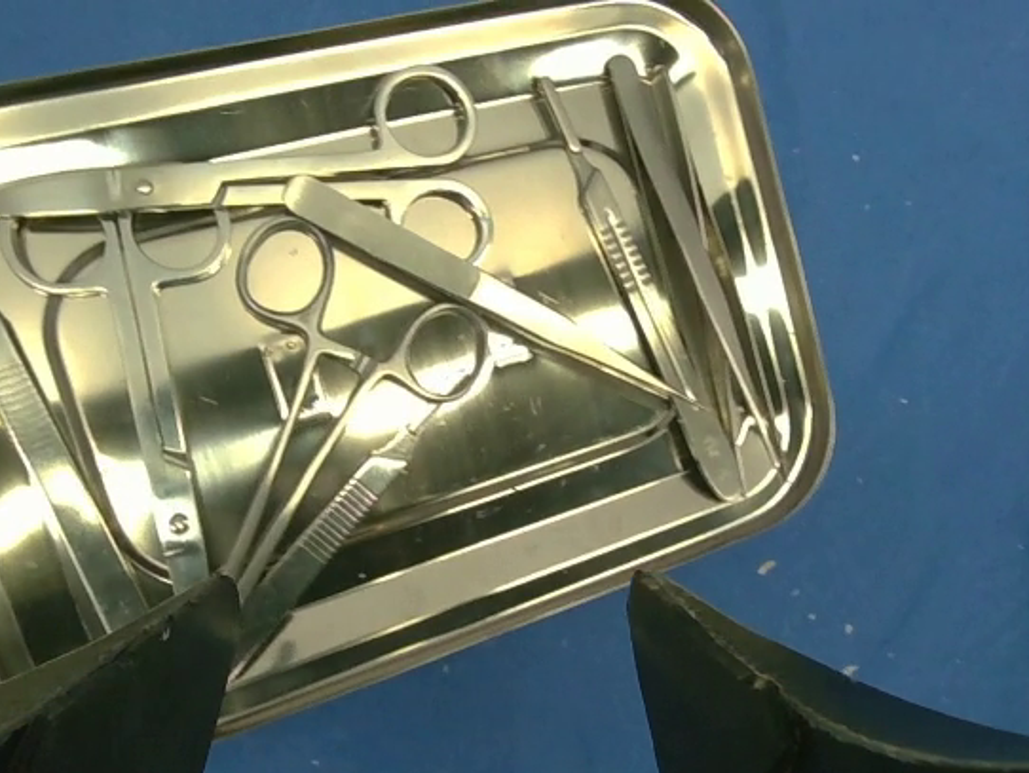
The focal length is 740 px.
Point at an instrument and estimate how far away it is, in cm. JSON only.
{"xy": [710, 445], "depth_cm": 22.4}
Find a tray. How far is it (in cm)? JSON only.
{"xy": [549, 485], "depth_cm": 21.5}
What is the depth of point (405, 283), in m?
0.202
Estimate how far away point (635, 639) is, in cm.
14.5
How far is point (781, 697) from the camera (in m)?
0.083
